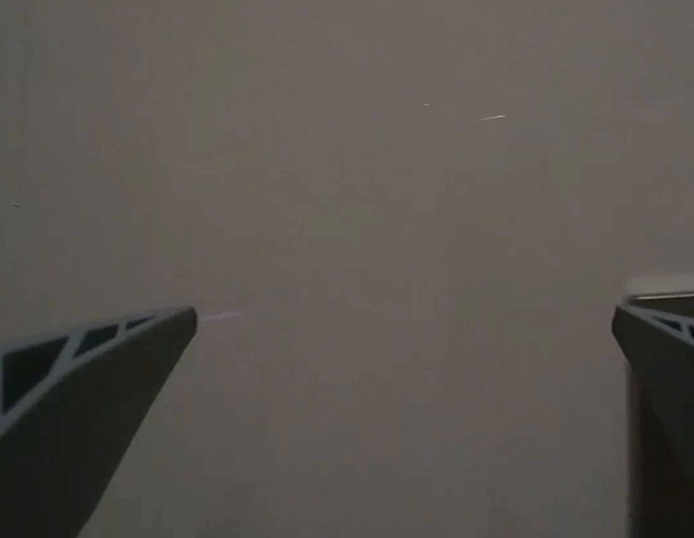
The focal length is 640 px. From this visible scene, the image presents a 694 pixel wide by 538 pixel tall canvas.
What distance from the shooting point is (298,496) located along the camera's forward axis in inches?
9.21

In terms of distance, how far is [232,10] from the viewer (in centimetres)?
21.7

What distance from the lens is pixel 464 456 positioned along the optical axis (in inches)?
9.07

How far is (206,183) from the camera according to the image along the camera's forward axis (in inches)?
8.82

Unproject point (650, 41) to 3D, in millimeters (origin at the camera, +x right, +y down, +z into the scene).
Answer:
(113, -81, 213)

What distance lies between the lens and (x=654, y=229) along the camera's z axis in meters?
0.220

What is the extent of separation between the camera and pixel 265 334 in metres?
0.229

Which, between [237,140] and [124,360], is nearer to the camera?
[124,360]

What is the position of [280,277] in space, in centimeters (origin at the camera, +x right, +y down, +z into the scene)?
(-2.3, 0.4, 22.6)

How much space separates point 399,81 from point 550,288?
0.300 feet

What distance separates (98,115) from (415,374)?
146 mm

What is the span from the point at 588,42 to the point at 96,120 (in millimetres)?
181

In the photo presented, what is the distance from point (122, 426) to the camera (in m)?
0.097

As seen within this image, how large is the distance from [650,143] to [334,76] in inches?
4.65

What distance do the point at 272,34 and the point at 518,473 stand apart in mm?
179

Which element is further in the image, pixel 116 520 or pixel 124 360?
pixel 116 520

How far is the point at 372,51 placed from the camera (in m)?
0.217

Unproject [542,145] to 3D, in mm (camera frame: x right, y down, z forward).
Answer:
(70, -42, 219)

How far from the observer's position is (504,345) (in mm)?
226

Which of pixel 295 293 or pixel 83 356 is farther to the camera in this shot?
pixel 295 293

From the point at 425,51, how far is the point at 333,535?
175 mm
